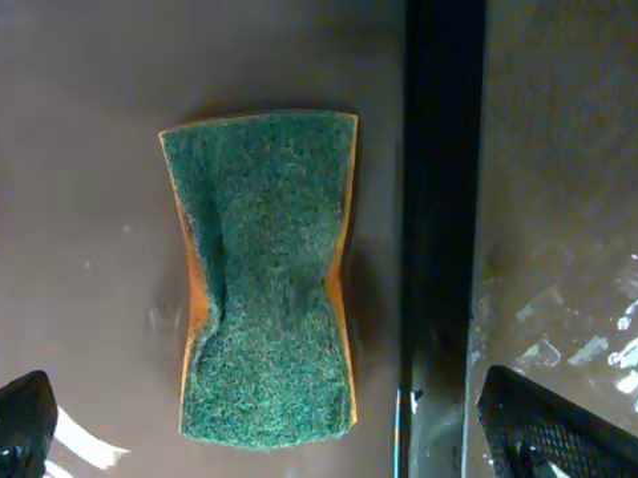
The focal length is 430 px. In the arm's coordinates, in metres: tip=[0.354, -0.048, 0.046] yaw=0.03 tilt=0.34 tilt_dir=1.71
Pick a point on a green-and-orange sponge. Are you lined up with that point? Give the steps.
Green-and-orange sponge: pixel (270, 280)
Spot straight below the gripper: (272, 345)
Gap right in the picture ≈ 0.000 m
Gap up in the picture ≈ 0.019 m
Picture right, in the arm's axes = (cos(yaw), sin(yaw)) = (cos(0.03), sin(0.03)) = (1.000, 0.030)
Picture up, in the arm's axes = (-sin(yaw), cos(yaw)) = (-0.030, 1.000)
Move = gap right × picture right + gap up × picture up = 0.000 × (1.000, 0.030) + 0.019 × (-0.030, 1.000) = (-0.001, 0.019) m
Goal = tip + move = (0.354, -0.048) + (-0.001, 0.019) = (0.353, -0.029) m
Distance to move = √((-0.001)² + 0.019²) = 0.019 m
Lined up (within 0.02 m)? 0.019 < 0.02, so yes
